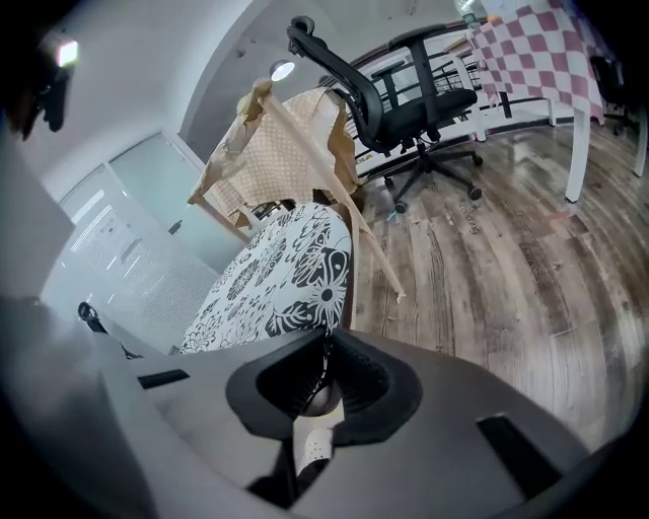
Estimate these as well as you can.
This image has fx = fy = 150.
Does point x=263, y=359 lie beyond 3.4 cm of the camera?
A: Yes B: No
A: Yes
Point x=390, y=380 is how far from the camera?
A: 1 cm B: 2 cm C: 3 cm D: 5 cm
D: 5 cm
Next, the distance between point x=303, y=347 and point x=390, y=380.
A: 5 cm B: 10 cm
A: 5 cm
